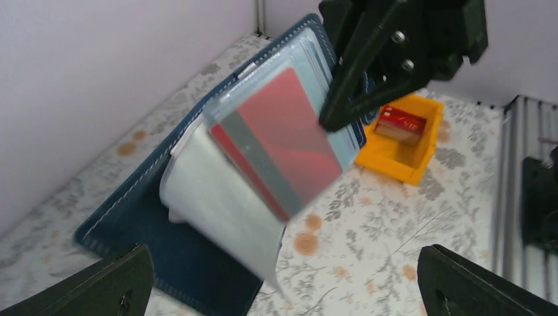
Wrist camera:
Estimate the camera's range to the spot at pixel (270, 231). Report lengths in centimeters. 17.5
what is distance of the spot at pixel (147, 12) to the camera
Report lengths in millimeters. 536
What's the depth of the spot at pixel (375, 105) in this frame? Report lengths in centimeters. 17.8
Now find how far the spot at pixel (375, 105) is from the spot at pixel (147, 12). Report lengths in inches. 21.0
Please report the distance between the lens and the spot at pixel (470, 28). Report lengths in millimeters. 154
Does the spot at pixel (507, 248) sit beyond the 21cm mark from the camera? Yes
